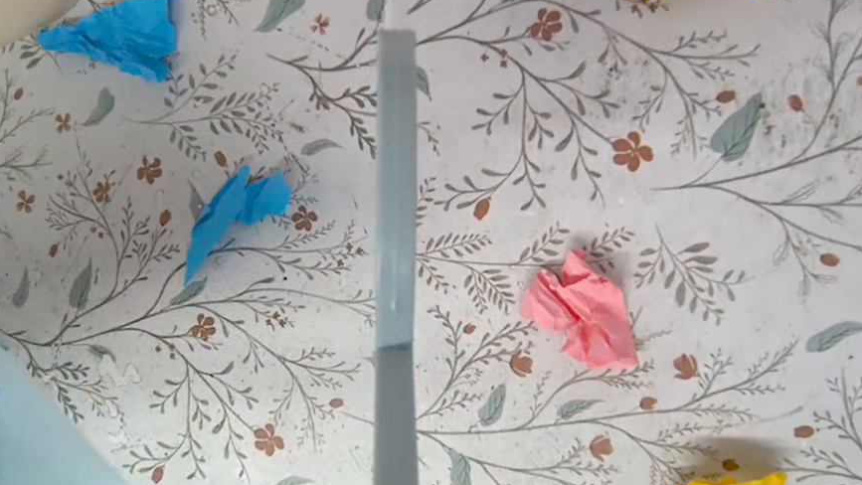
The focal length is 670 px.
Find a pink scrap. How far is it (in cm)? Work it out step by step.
Location: (581, 310)
Opposite edges: (542, 270), (632, 368)
Size in the image = √((632 - 542)² + (368 - 270)²) = 133 px
Real size ≈ 6.3 cm
Distance from the camera = focal length · real size / size in the image = 670 · 6.3 / 133 = 31.7 cm
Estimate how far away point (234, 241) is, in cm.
39.4
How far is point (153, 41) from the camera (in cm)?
39.9
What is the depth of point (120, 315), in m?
0.415
